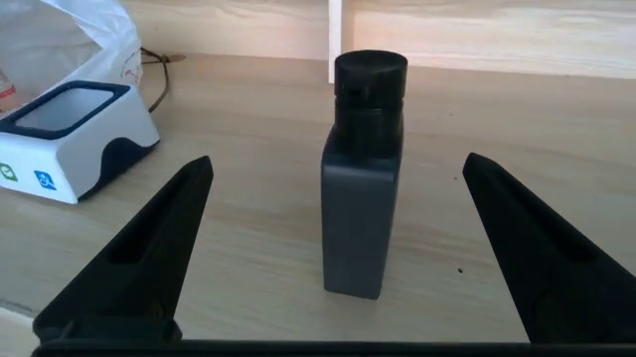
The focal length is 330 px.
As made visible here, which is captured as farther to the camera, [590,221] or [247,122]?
[247,122]

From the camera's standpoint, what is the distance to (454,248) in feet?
0.79

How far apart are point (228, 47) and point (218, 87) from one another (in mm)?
159

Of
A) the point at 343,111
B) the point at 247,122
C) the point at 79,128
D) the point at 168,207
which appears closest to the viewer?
the point at 168,207

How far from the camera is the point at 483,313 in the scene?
0.657 feet

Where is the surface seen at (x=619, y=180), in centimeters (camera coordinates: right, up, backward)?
(27.2, -0.2, -29.0)

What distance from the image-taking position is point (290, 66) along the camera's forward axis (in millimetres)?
561

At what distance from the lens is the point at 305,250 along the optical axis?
24.3 centimetres

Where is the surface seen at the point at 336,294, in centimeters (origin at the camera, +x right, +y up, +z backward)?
(1.4, -7.6, -21.4)

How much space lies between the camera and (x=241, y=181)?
311 mm

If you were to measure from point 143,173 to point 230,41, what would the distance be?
0.38m

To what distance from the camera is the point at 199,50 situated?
2.103 feet

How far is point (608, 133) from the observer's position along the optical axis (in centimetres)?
35.1

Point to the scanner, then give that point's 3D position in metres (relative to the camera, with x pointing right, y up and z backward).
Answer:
(69, 139), at (-0.204, 0.033, -0.272)

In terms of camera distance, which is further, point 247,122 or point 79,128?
point 247,122

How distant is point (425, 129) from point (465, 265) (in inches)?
7.38

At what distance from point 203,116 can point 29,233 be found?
0.726 ft

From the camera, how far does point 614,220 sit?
0.26 metres
